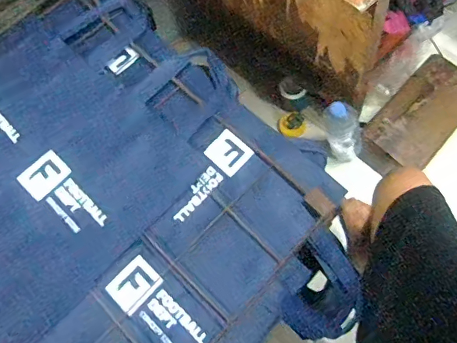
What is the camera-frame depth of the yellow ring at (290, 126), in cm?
126.3
